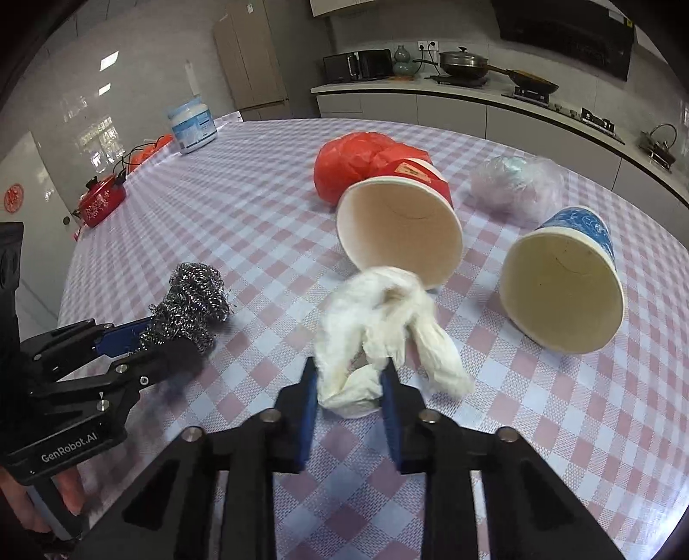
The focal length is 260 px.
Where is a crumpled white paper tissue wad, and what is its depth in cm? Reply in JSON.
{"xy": [370, 328], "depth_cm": 12.6}
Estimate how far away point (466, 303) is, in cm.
14.7
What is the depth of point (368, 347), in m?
0.121
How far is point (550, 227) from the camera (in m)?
0.093
